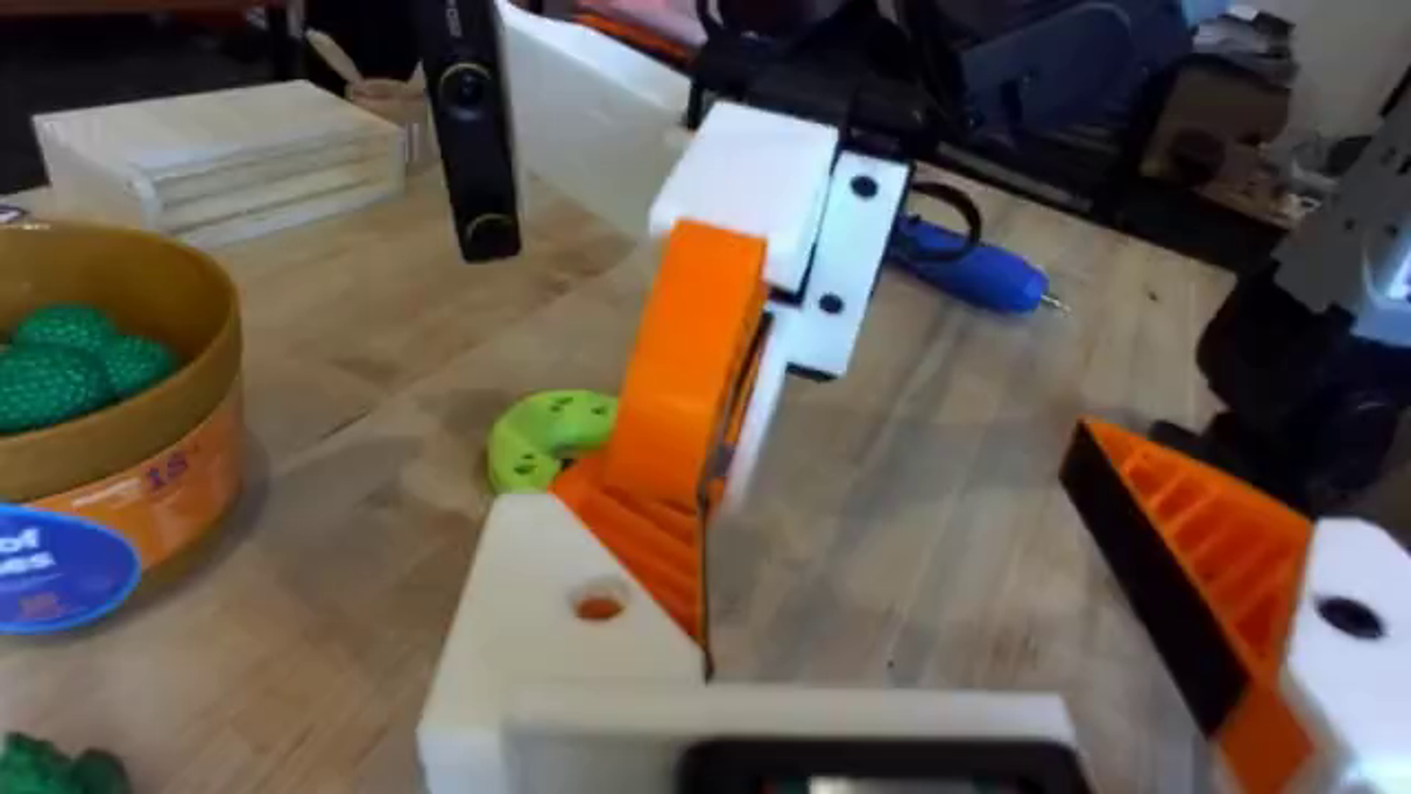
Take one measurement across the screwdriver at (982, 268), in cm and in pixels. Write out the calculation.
Real size ≈ 4.9 cm
Edges: (970, 303), (991, 245)
Size in pixels = sqrt((991 - 970)^2 + (303 - 245)^2) = 62 px
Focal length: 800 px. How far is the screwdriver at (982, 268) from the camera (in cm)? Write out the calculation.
Distance = focal length * real size / size in pixels = 800 * 4.9 / 62 = 63.2 cm
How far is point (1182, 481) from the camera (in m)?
0.144
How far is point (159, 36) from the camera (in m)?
3.066
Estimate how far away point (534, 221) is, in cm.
62.6
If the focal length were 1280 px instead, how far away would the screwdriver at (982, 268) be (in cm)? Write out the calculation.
Distance = focal length * real size / size in pixels = 1280 * 4.9 / 62 = 101.2 cm
